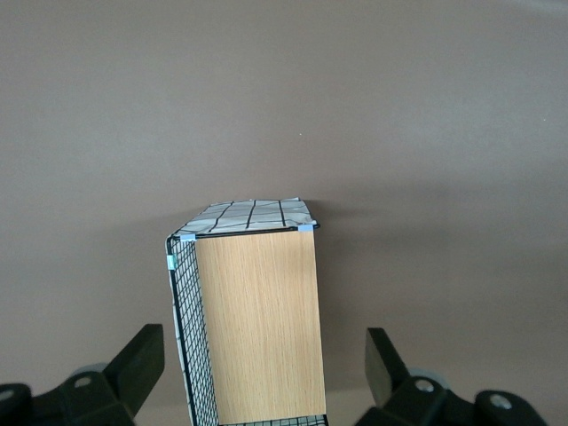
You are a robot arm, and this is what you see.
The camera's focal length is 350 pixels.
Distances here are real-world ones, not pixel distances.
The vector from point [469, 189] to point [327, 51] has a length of 316 mm.
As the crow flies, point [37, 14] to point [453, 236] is 731 mm.
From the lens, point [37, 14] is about 511 mm away.
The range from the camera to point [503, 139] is 550 mm.
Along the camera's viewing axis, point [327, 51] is 523 mm out.
